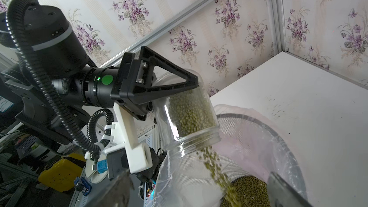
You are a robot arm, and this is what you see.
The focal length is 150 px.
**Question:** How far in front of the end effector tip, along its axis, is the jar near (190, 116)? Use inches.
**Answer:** Estimated 3.8 inches.

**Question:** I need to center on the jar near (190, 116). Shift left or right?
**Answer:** From what I can see, left.

